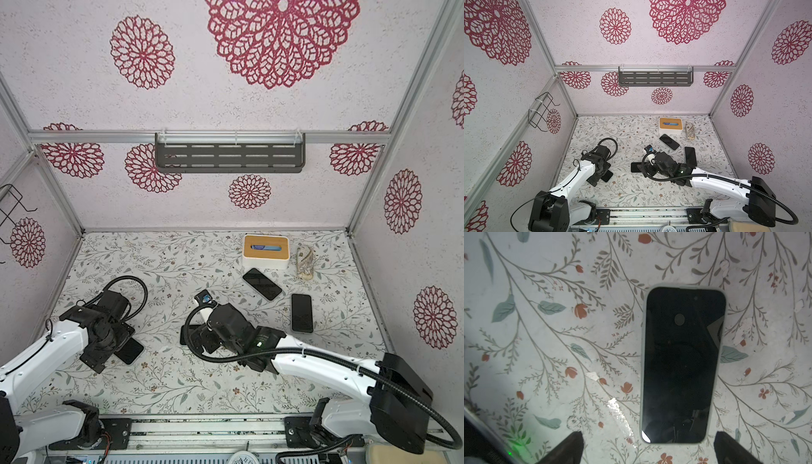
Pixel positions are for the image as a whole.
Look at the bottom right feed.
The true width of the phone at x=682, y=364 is 7.6 cm.
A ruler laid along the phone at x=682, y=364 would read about 15.4 cm.
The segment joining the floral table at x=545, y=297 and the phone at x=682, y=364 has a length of 13.7 cm.
